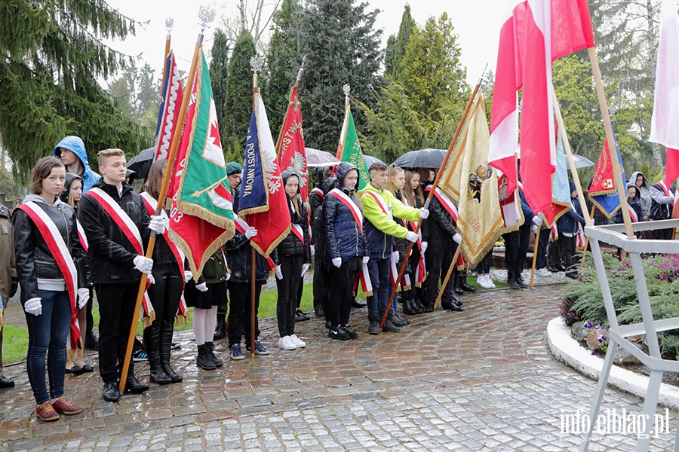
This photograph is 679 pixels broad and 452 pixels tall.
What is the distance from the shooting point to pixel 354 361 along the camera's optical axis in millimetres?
6051

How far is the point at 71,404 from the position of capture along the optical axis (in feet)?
15.6

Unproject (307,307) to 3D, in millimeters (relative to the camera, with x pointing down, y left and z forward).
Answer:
(1321, 517, 9312)

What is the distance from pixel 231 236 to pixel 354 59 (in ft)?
64.8

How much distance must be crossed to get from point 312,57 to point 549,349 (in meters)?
19.3

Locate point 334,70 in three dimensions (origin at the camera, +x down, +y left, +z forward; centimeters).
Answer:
(-634, 20, 2348)

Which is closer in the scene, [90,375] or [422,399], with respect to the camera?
[422,399]

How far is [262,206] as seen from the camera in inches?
239

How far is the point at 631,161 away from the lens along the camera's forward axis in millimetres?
32812

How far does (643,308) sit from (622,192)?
0.47m

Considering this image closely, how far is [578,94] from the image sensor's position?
1070 inches

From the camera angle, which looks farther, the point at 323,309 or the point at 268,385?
the point at 323,309

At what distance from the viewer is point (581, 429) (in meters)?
4.17

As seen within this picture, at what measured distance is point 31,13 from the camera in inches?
441

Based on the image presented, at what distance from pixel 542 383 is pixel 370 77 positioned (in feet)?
67.1

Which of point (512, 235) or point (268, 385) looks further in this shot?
point (512, 235)

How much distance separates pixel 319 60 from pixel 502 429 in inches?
829

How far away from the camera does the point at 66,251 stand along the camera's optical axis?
15.4ft

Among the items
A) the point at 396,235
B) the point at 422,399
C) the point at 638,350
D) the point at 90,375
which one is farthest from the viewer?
the point at 396,235

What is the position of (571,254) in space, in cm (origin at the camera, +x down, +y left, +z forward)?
(61, -498, 1240)

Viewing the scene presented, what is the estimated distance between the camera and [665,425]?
419 cm

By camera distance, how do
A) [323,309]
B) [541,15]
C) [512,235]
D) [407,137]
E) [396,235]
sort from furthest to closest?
[407,137] > [512,235] > [323,309] > [396,235] > [541,15]

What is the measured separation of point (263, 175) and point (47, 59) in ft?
32.1
